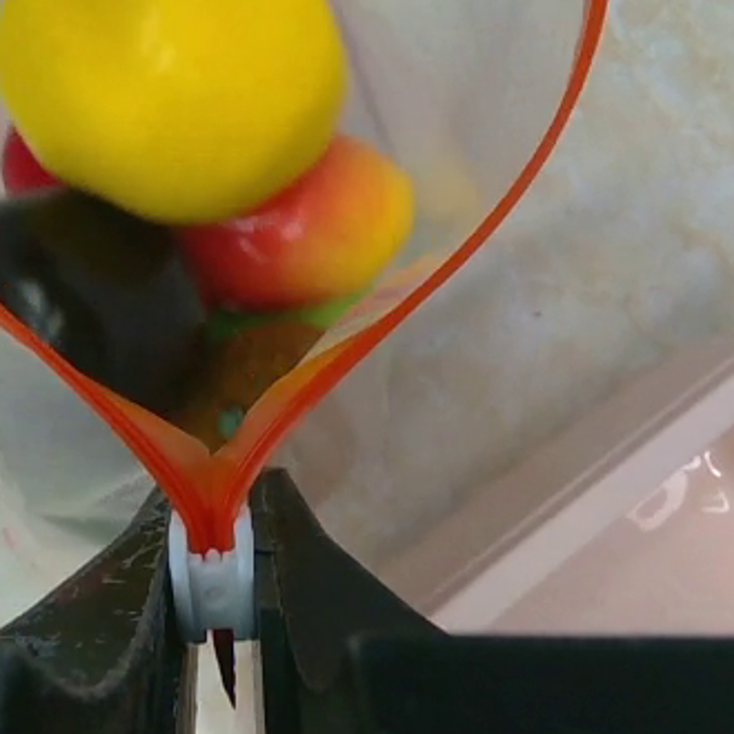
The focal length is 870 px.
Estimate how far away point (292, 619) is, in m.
0.079
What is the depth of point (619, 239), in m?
0.410
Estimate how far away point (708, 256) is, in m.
0.419
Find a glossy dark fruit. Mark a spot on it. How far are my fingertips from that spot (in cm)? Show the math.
Where the fingertips would meet: pixel (231, 466), depth: about 14.9 cm
Glossy dark fruit: pixel (98, 279), depth: about 18.4 cm
Forward = object depth - fingertip depth = 18.4 - 14.9 = 3.5 cm
Right of the fingertips: about -2.9 cm
Down from the fingertips: about -3.5 cm
Total distance = sqrt(forward^2 + right^2 + down^2) = sqrt(3.5^2 + (-2.9)^2 + (-3.5)^2) = 5.7 cm
